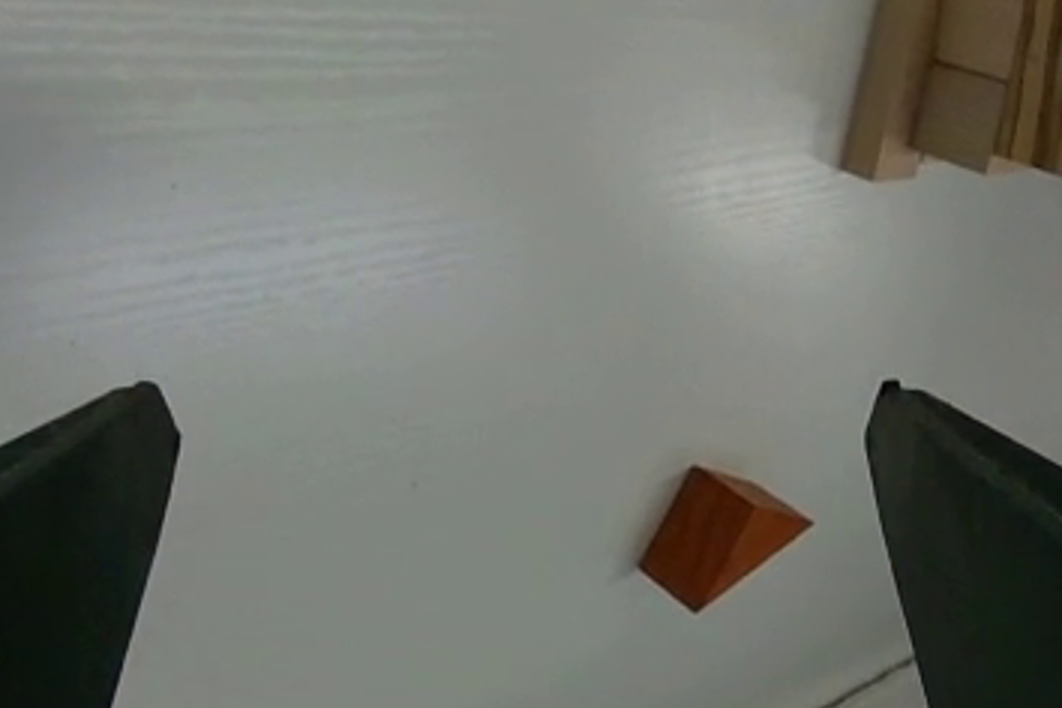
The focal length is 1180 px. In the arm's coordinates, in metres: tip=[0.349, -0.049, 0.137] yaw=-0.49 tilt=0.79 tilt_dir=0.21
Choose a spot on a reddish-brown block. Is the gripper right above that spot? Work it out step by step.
Reddish-brown block: pixel (724, 526)
Spot straight below the gripper: (148, 164)
Error right in the picture ≈ 0.168 m
Error up in the picture ≈ -0.158 m
Picture right, in the arm's axes = (cos(yaw), sin(yaw)) = (cos(-0.49), sin(-0.49)) = (0.882, -0.471)
Picture up, in the arm's axes = (-sin(yaw), cos(yaw)) = (0.471, 0.882)
Move = error right × picture right + error up × picture up = 0.168 × (0.882, -0.471) + (-0.158) × (0.471, 0.882) = (0.074, -0.218) m
Target = tip + move = (0.349, -0.049) + (0.074, -0.218) = (0.423, -0.267) m
Distance to move = √(0.074² + (-0.218)²) = 0.230 m
Lined up (within 0.02 m)? 0.230 ≥ 0.02, so no
